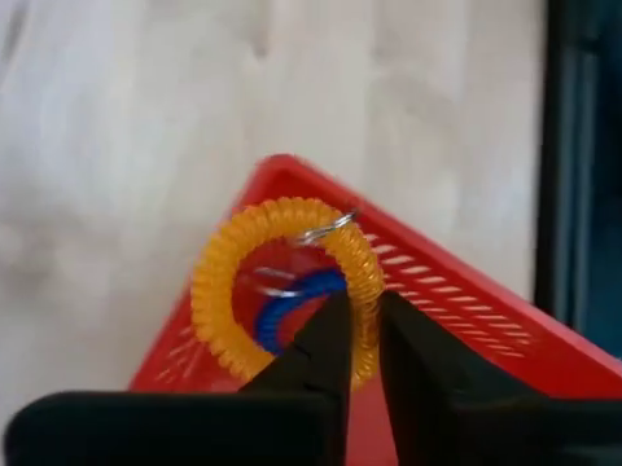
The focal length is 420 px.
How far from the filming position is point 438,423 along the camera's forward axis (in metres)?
0.06

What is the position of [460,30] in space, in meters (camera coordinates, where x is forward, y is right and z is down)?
(0.208, 0.075, -0.102)

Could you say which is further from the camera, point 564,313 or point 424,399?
point 564,313

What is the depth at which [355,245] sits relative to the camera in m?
0.10

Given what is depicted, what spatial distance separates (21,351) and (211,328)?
0.10 meters

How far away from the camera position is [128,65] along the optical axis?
166 mm

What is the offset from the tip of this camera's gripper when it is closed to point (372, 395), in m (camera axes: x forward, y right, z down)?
(0.077, 0.015, 0.052)

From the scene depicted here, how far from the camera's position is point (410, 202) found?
7.70 inches

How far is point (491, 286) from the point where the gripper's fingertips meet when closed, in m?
0.07

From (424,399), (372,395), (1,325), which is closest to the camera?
(424,399)

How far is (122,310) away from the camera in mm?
160

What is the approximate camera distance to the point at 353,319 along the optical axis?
0.313ft

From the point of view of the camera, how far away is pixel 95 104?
0.16 m

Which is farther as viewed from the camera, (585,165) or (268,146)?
(585,165)

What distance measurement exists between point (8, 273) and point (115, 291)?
0.120 ft

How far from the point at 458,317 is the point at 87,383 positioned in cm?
14.5

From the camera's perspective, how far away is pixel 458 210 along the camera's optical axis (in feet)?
0.66

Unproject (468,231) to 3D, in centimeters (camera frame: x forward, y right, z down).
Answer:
(20.3, 7.7, -0.1)

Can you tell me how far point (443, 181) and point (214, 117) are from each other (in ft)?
0.36

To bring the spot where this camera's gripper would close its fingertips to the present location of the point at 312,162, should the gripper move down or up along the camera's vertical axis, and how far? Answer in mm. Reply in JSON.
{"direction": "up", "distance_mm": 51}

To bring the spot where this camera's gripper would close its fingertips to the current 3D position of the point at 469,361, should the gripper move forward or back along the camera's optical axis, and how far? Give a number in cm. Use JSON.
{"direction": "back", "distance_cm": 4.1}

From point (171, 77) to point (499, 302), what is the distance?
0.504 feet

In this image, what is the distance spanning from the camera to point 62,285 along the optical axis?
15.5 centimetres

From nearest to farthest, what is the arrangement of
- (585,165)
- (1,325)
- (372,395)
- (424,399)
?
1. (424,399)
2. (1,325)
3. (372,395)
4. (585,165)

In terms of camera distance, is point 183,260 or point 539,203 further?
point 539,203

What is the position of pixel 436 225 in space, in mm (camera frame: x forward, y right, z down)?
(198, 60, -3)

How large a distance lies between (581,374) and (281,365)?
0.16 metres
